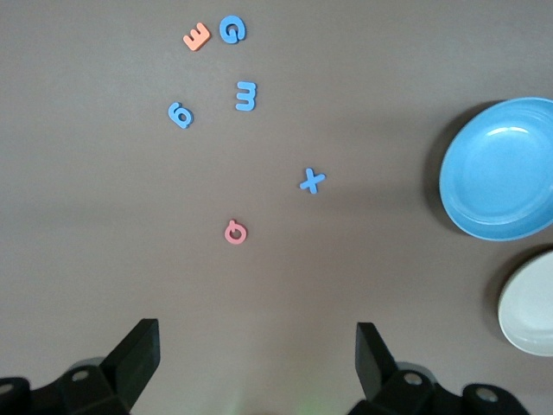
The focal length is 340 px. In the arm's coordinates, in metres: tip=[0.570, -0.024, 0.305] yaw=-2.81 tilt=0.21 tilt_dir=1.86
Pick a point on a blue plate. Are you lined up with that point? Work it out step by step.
Blue plate: at (496, 175)
Going straight down, the gripper lands at: (273, 188)
Gap right in the picture: about 0.308 m
Gap up in the picture: about 0.017 m
Picture right, in the arm's axes = (cos(yaw), sin(yaw)) = (cos(-2.81), sin(-2.81)) = (-0.946, -0.326)
Picture up, in the arm's axes = (-sin(yaw), cos(yaw)) = (0.326, -0.946)
Move = gap right * picture right + gap up * picture up = 0.308 * (-0.946, -0.326) + 0.017 * (0.326, -0.946) = (-0.286, -0.116) m
Target = tip + move = (0.570, -0.024) + (-0.286, -0.116) = (0.284, -0.140) m
Distance to move = sqrt((-0.286)^2 + (-0.116)^2) = 0.309 m
Lined up (within 0.02 m)? 0.309 >= 0.02, so no
